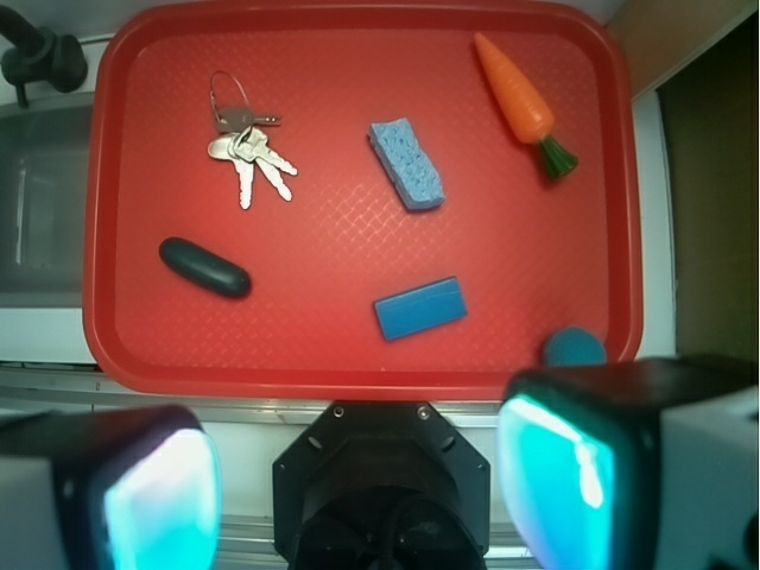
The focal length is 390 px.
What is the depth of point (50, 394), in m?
0.296
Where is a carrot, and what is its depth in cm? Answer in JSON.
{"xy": [529, 115], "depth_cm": 27.8}
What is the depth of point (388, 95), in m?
0.296
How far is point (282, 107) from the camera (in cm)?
29.6
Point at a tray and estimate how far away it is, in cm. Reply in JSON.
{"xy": [542, 254], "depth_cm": 29.3}
